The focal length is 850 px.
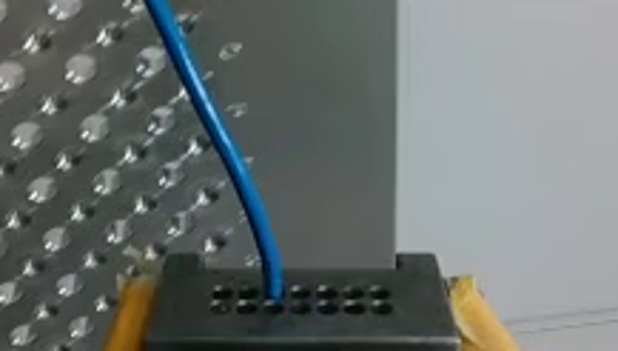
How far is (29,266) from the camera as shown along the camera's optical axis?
279mm

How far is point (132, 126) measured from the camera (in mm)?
257

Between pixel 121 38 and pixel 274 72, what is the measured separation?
4.5 cm

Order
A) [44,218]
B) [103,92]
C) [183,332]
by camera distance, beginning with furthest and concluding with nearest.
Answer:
[44,218] → [103,92] → [183,332]

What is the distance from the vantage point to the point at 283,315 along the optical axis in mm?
111

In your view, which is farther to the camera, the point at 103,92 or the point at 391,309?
the point at 103,92

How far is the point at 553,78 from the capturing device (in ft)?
1.444

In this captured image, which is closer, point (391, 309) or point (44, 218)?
point (391, 309)

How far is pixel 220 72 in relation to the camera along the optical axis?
0.251 metres

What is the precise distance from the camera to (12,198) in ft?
0.869

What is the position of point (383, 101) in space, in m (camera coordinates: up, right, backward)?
(0.023, 0.023, -0.264)

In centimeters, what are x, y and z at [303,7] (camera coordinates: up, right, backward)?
(4.8, -0.2, -24.3)

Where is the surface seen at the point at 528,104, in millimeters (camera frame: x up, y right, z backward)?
(37, 113, -446)

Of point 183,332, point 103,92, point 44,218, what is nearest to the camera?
point 183,332

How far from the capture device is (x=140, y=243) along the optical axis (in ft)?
0.924

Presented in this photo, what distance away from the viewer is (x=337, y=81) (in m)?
0.258

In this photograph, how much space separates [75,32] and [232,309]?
148mm

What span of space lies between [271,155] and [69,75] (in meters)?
0.066

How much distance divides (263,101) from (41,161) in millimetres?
70

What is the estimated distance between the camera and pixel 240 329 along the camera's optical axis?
108 mm

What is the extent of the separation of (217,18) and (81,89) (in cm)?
4.5

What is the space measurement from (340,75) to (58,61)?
0.082 metres
